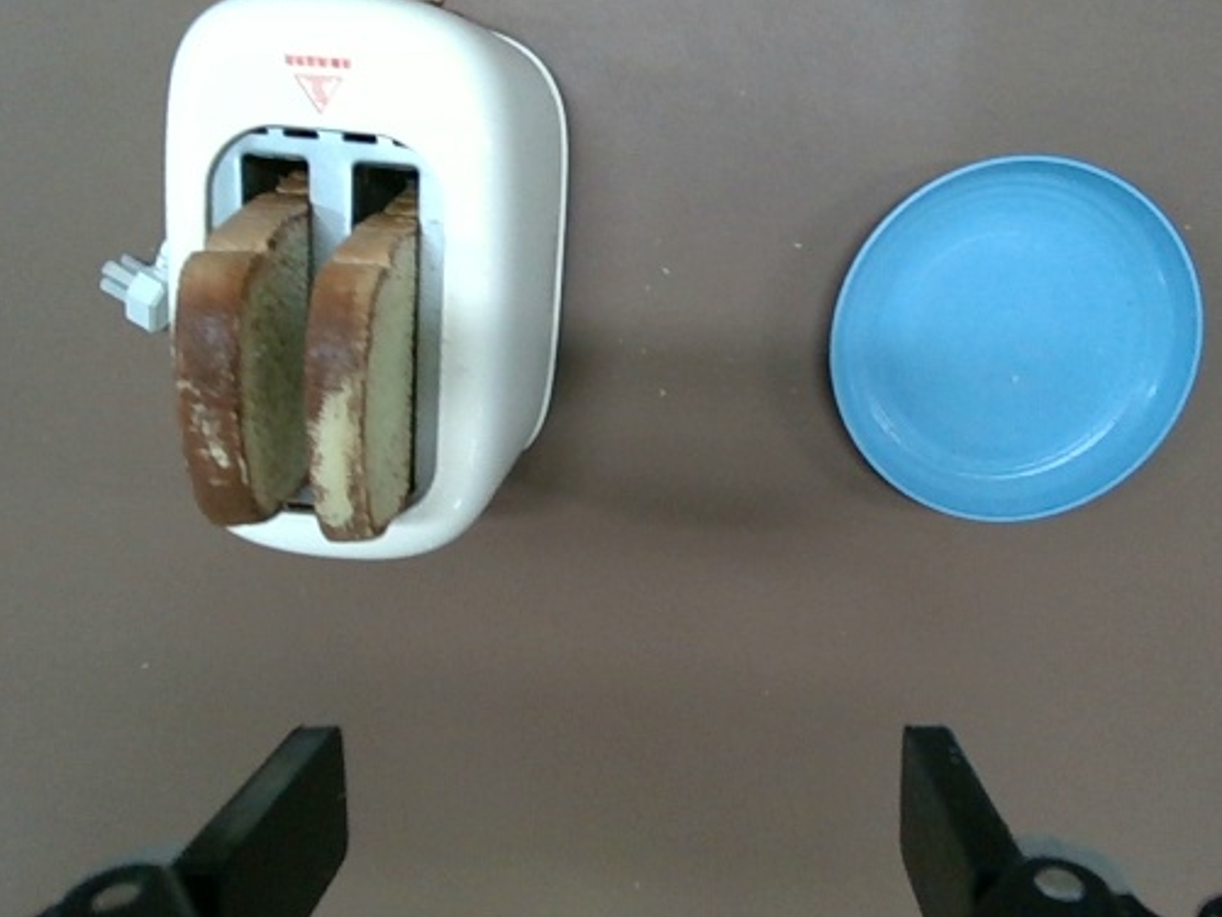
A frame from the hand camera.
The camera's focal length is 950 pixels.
I need to know which is nearer the camera, the bread slice at pixel <362, 352> or the plate at pixel <1015, 335>.
The bread slice is nearer the lens.
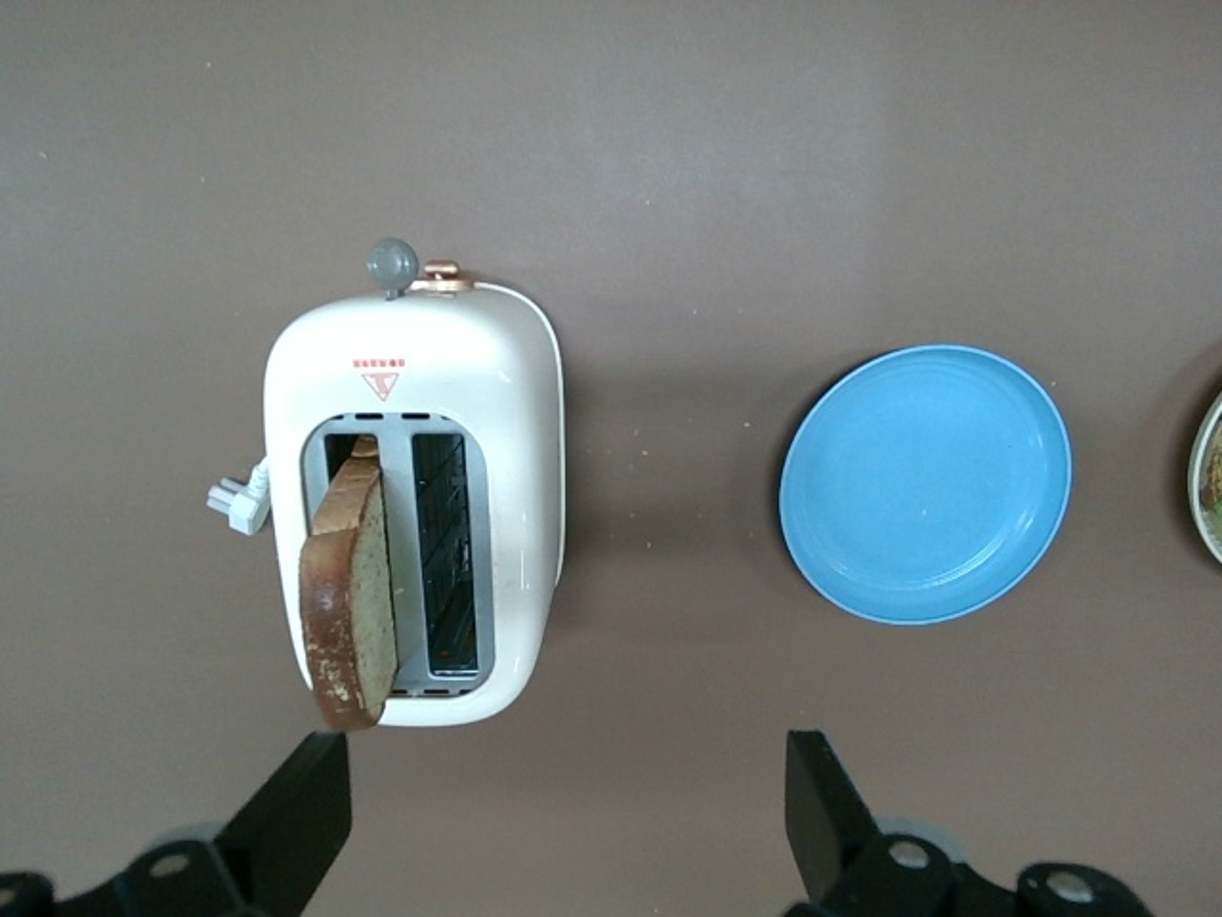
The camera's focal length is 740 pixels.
I need to know which is nearer the camera, the blue plate at pixel <927, 469> or the bread slice at pixel <346, 564>.
The bread slice is nearer the lens.
